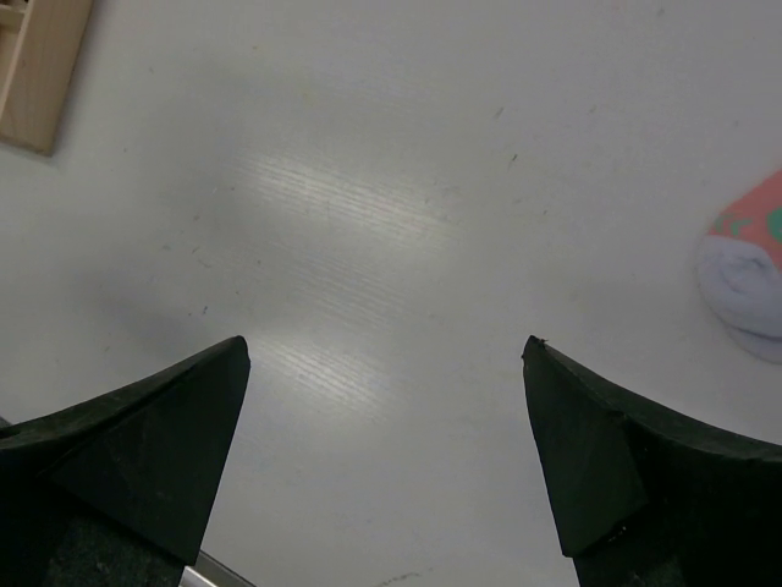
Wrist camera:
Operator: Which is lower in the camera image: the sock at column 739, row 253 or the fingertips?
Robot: the fingertips
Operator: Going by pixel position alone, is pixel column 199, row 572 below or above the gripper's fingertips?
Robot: below
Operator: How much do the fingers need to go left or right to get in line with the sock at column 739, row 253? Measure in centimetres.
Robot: 20.2 centimetres to the right
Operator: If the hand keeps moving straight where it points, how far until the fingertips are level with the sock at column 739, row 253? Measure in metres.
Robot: 0.114 metres
